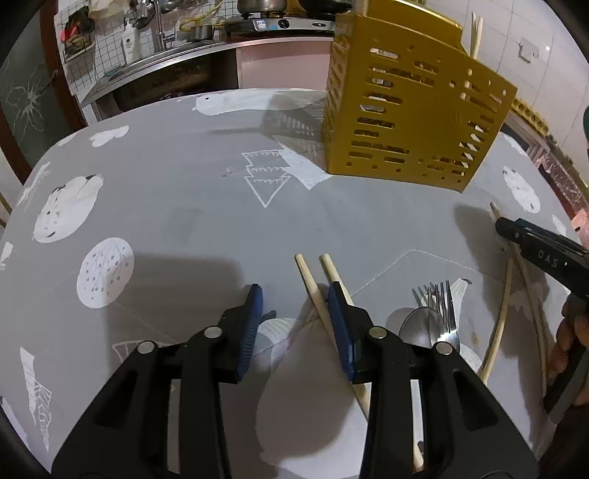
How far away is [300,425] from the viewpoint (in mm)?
85

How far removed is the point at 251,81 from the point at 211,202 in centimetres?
93.4

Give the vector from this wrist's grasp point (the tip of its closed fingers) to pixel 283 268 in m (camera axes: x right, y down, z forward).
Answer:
(-0.006, -0.015, 0.003)

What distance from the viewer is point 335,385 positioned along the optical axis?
0.321 ft

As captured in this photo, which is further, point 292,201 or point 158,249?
point 292,201

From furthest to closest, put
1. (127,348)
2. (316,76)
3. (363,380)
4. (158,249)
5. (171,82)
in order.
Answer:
(316,76), (171,82), (158,249), (127,348), (363,380)

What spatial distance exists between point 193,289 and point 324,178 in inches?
4.97

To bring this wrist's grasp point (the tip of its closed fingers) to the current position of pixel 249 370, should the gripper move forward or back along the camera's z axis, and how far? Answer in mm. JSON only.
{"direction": "back", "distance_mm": 29}

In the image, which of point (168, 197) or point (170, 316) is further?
point (168, 197)

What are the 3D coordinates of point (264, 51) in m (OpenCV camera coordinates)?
(-0.127, -0.778, 0.727)

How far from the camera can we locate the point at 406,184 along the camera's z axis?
0.184 m

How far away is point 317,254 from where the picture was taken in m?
0.140

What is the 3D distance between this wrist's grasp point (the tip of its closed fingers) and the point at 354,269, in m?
0.040

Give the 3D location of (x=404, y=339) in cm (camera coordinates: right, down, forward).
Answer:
(6.3, 6.0, 10.9)

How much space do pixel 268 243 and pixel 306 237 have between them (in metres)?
0.025

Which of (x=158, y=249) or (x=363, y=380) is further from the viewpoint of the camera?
(x=158, y=249)

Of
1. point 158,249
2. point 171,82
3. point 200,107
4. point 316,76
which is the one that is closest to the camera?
point 158,249

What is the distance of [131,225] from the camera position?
0.142 metres

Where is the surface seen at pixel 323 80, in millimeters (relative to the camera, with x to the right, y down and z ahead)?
(161, -859, 1054)

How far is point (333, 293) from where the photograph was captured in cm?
11.0

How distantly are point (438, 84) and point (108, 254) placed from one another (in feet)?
0.873

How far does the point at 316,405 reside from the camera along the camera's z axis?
0.301 feet

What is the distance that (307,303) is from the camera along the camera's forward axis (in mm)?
123

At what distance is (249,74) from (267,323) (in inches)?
39.55

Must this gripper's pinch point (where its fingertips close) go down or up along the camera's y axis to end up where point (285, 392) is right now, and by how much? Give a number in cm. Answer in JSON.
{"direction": "down", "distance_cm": 4.5}

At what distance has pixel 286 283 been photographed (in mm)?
129

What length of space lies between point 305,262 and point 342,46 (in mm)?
150
